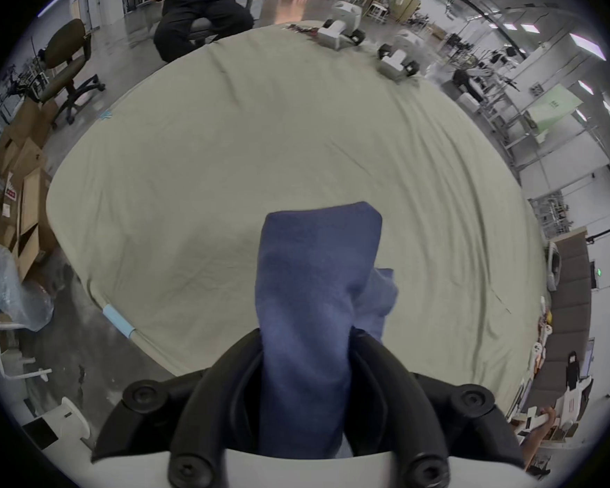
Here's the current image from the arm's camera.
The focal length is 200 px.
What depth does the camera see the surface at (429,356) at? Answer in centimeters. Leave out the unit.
25.3
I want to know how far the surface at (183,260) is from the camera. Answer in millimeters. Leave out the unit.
213
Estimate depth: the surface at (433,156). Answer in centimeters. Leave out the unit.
38.8
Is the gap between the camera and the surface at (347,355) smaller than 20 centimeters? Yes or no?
Yes.
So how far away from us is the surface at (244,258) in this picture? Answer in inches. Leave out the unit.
9.1
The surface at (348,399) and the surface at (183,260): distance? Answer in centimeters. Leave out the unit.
22.6
